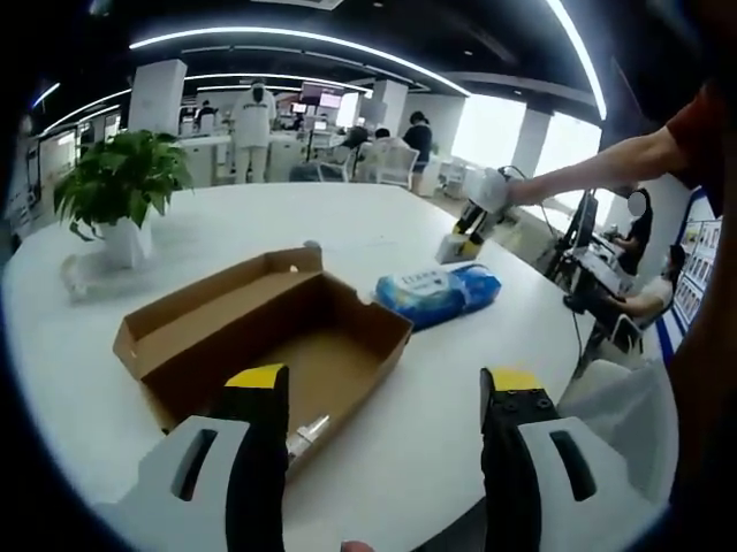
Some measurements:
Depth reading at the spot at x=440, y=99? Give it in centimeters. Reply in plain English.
Estimated at 519.5cm.
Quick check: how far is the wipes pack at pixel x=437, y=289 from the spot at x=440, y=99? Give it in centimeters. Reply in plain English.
~671.9cm
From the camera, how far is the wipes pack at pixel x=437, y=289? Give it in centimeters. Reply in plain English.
Somewhere near 40.9cm.
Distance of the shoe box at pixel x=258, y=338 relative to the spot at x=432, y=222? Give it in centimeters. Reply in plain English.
77.2cm
